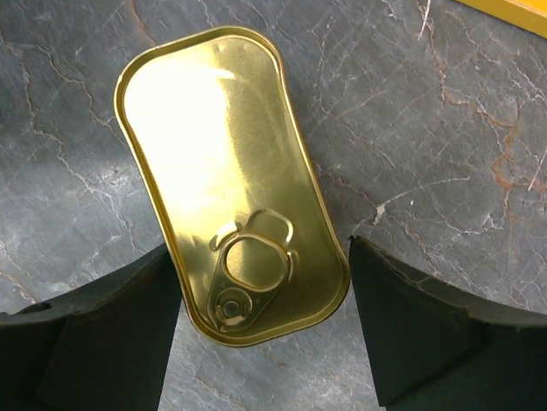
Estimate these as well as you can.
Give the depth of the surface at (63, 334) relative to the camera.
approximately 6.1 cm

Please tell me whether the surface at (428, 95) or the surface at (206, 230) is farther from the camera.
the surface at (428, 95)

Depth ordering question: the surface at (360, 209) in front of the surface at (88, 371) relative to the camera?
no

